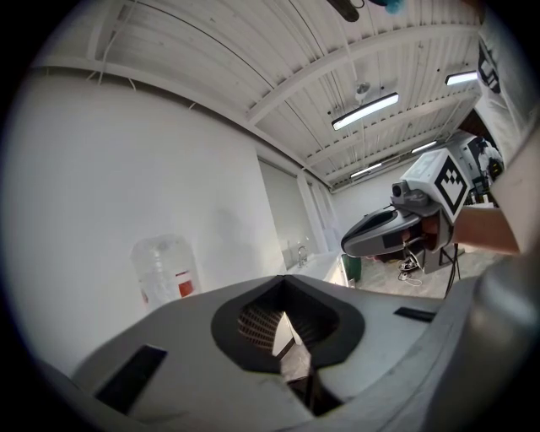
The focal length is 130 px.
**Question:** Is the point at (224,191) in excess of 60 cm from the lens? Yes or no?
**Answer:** Yes

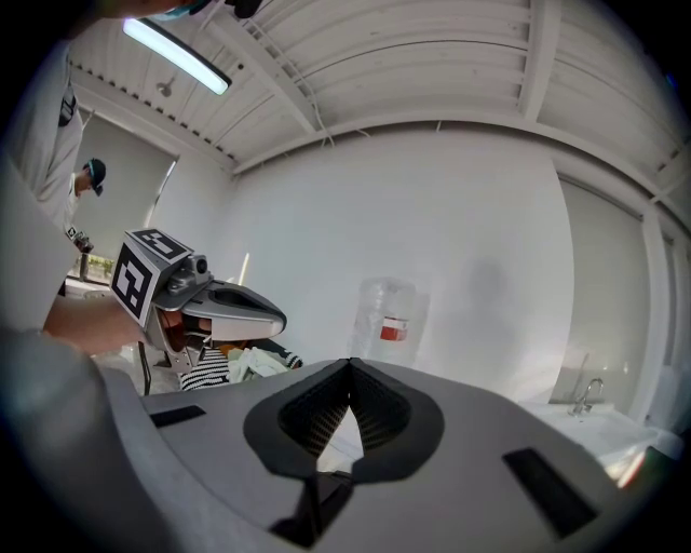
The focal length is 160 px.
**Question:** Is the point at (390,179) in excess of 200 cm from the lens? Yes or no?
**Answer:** No

